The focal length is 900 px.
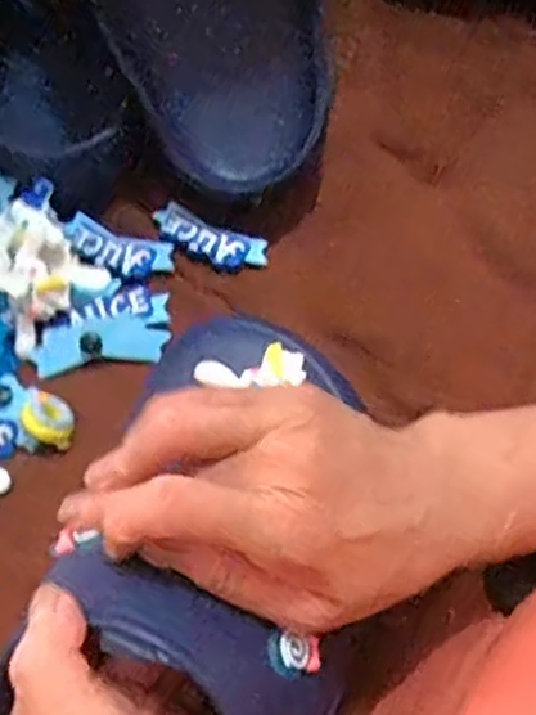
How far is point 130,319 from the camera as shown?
0.442 metres

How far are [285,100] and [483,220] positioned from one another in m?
0.123

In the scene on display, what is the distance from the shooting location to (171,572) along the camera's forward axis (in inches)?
11.64

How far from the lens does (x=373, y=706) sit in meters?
0.353

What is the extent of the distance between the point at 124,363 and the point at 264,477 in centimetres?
17.2

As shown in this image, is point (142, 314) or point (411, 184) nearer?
point (142, 314)

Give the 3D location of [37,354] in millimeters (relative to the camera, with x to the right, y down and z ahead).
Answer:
(-108, -1, 438)

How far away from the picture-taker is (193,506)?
0.276 m

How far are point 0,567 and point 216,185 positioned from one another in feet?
0.689

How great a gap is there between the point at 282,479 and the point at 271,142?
0.737 ft

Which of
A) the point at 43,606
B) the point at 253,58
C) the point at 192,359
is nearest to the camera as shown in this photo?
the point at 43,606

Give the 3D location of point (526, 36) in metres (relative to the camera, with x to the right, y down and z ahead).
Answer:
(0.151, -0.187, 0.517)

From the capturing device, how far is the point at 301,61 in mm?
436

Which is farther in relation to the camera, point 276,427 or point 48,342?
point 48,342

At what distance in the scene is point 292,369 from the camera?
369 millimetres

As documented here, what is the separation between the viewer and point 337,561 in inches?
11.23

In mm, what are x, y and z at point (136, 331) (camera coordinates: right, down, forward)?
(-63, -13, 442)

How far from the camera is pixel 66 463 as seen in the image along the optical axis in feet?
1.382

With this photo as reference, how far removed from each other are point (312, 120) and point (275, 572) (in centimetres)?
25.1

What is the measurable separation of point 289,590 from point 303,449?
46mm

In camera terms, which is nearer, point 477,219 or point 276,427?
point 276,427

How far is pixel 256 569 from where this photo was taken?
28.4cm

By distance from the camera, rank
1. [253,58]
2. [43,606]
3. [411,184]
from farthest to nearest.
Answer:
1. [411,184]
2. [253,58]
3. [43,606]
